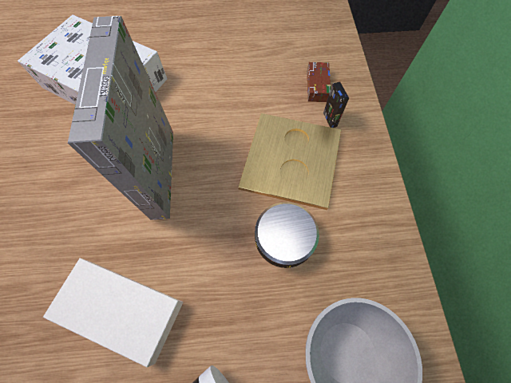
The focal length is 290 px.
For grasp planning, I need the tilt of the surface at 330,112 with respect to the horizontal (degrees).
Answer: 90°
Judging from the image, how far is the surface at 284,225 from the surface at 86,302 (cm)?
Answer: 26.0 cm
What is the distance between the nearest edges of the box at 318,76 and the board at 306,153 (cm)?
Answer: 5.0 cm
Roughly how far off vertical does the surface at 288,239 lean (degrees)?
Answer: 90°
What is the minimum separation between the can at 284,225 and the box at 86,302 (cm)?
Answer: 11.7 cm
